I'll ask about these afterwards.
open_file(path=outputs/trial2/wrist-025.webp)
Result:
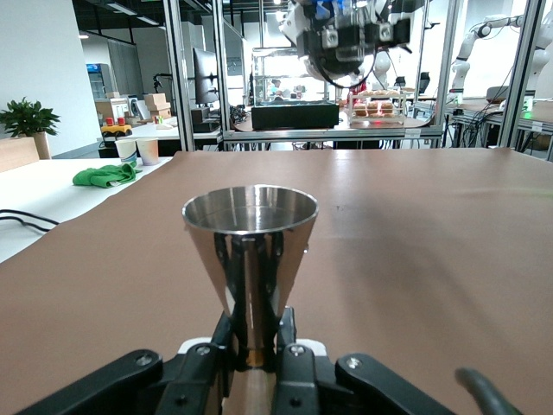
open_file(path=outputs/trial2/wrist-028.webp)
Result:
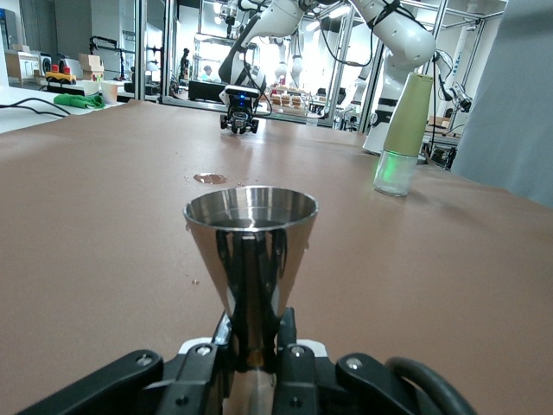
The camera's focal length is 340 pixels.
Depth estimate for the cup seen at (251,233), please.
Its depth is about 10.1 centimeters.
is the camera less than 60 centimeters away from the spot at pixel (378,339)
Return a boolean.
true
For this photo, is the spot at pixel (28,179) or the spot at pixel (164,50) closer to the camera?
The spot at pixel (28,179), I think.
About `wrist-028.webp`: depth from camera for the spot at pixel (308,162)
Close to 86.6 centimeters.
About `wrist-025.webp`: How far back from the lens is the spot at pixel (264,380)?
Roughly 13.3 centimeters.
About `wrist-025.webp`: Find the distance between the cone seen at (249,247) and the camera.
10.4 centimeters.
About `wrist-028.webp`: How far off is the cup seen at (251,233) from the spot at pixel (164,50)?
Approximately 236.0 centimeters.
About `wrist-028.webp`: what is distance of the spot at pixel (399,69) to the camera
The camera is 109.8 centimeters from the spot at pixel (399,69).
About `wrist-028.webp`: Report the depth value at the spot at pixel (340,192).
It's about 64.5 centimeters away.
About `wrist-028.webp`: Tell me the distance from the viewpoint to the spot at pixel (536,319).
32.2 centimeters from the camera.
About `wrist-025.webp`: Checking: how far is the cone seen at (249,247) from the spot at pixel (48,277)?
Around 47.5 centimeters.
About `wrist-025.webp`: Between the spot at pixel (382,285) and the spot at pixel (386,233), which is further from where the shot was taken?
The more distant is the spot at pixel (386,233).
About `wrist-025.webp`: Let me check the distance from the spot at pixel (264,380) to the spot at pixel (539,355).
Around 30.5 centimeters.
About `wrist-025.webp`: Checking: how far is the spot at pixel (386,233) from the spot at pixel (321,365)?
About 46.5 centimeters, straight-line.
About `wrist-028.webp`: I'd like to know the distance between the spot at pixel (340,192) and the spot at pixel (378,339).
41.1 centimeters or so.
